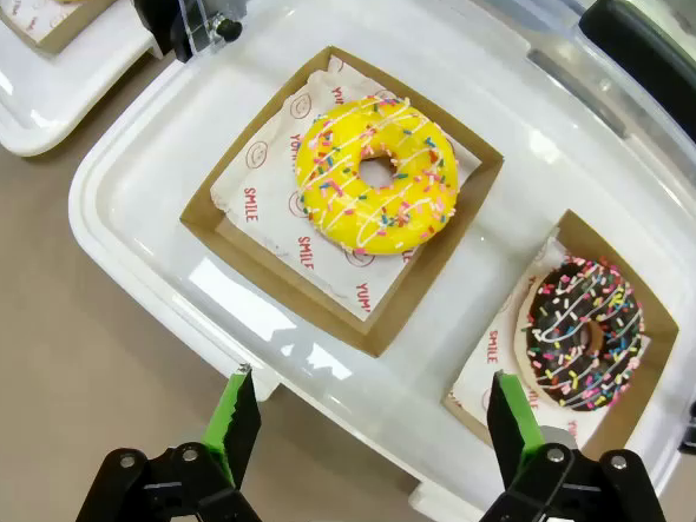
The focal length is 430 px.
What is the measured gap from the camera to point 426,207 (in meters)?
0.227

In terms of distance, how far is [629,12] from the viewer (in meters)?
0.069

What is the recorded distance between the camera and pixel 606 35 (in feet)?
0.248

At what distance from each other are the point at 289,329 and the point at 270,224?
2.45 inches

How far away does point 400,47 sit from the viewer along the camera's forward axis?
282 millimetres

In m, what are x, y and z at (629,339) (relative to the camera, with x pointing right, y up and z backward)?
(0.175, -0.049, -0.223)

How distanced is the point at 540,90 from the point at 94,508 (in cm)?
35.2

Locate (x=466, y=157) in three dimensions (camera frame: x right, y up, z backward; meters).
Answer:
(0.074, 0.065, -0.255)

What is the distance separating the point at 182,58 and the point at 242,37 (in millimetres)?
46

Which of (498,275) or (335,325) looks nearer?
(335,325)

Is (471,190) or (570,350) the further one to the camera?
(471,190)

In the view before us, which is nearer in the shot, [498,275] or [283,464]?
[283,464]

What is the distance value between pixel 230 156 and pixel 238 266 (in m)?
0.062

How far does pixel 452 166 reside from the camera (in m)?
0.237

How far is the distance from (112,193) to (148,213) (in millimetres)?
28

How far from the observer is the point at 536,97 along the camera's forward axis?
287mm

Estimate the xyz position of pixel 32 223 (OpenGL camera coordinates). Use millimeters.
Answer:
(-217, 26, -237)

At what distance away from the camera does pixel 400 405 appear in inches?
9.45

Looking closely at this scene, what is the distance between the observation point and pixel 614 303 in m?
0.225

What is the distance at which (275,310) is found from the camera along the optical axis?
0.241m

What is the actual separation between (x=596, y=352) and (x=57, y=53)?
439 mm
